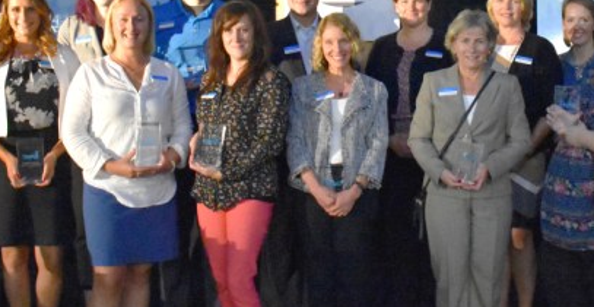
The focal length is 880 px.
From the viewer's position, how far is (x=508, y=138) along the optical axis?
3332 millimetres

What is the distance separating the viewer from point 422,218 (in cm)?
346

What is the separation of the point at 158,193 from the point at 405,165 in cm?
109

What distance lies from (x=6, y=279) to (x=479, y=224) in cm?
188

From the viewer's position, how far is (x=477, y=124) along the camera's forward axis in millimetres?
3287

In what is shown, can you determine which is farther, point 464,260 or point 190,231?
point 190,231

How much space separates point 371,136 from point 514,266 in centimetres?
98

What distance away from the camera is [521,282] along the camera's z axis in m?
3.84

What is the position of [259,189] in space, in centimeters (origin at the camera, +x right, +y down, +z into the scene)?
(-14, 13, 334)

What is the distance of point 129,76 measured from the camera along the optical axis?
332cm

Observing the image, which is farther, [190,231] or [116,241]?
[190,231]

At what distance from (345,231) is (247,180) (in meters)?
0.42

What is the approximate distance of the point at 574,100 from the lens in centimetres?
297

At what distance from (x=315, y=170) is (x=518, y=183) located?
891mm

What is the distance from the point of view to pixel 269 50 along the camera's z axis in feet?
11.2

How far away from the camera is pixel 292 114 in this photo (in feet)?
11.2

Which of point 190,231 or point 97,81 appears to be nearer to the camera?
point 97,81

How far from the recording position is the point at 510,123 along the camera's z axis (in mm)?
3315

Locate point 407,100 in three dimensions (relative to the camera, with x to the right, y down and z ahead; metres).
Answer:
(0.47, -0.23, 3.72)

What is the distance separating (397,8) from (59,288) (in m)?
1.79

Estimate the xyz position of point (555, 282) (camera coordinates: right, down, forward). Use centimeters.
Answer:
(97, 49, 326)
